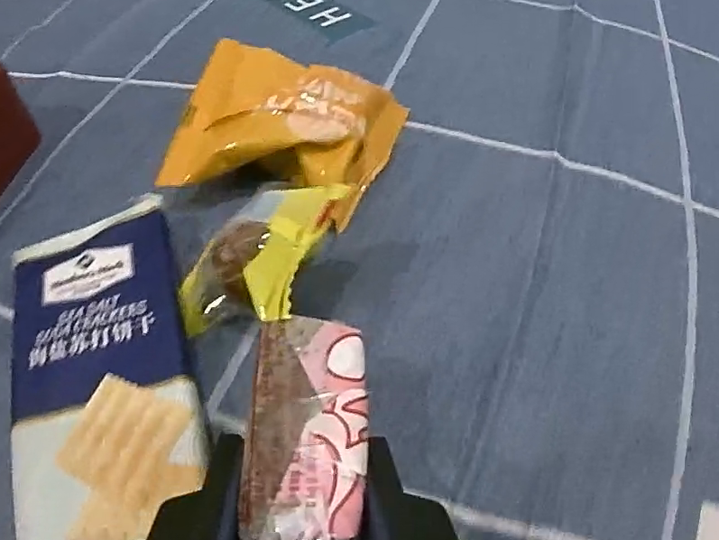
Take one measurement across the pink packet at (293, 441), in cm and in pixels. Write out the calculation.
Real size ≈ 2.2 cm
Edge pixels: (247, 436), (367, 451)
Size in pixels = sqrt((367 - 247)^2 + (451 - 436)^2) = 121 px
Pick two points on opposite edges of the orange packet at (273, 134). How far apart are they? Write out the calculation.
Real size ≈ 7.1 cm
Edge pixels: (185, 110), (384, 165)
Size in pixels = sqrt((384 - 185)^2 + (165 - 110)^2) = 206 px
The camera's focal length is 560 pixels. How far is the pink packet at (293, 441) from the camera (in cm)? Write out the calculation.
Distance = focal length * real size / size in pixels = 560 * 2.2 / 121 = 10.2 cm
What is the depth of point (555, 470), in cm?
12.1
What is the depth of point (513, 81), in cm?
20.4
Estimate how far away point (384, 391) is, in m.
0.140
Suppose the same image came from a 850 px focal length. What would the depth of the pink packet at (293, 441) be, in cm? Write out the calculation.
Distance = focal length * real size / size in pixels = 850 * 2.2 / 121 = 15.5 cm
